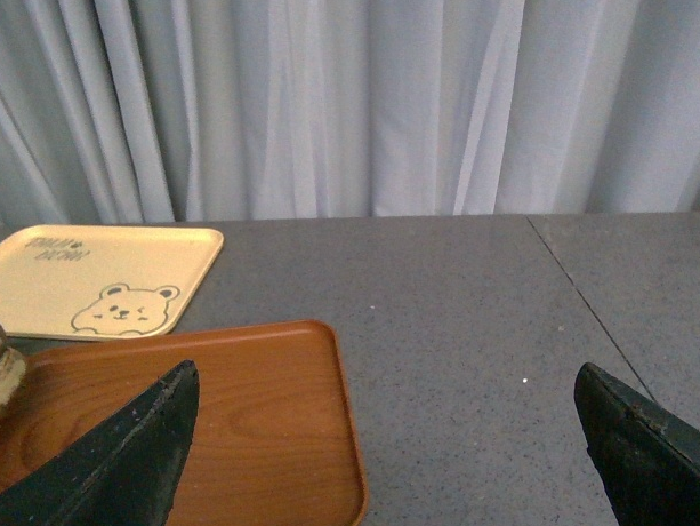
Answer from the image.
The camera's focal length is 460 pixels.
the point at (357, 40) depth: 579 mm
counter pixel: (474, 291)
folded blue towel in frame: NO
